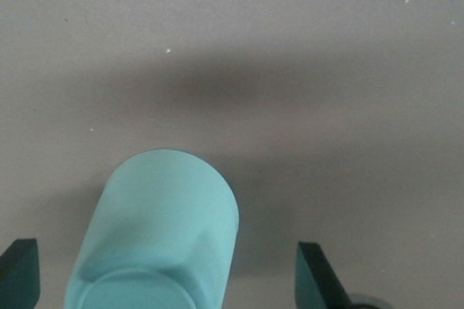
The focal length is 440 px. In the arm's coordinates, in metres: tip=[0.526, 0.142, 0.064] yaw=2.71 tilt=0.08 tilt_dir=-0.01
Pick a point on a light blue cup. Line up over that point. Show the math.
Light blue cup: pixel (146, 289)
Spot straight below the gripper: (172, 252)
Gap right in the picture ≈ -0.007 m
Gap up in the picture ≈ -0.004 m
Picture right, in the arm's axes = (cos(yaw), sin(yaw)) = (cos(2.71), sin(2.71)) = (-0.908, 0.418)
Picture up, in the arm's axes = (-sin(yaw), cos(yaw)) = (-0.418, -0.908)
Move = gap right * picture right + gap up * picture up = -0.007 * (-0.908, 0.418) + (-0.004) * (-0.418, -0.908) = (0.008, 0.001) m
New position = tip + move = (0.526, 0.142) + (0.008, 0.001) = (0.534, 0.143) m
Length of the move = sqrt(0.008^2 + 0.001^2) = 0.008 m
Already lined up (within 0.02 m)? 0.008 < 0.02, so yes
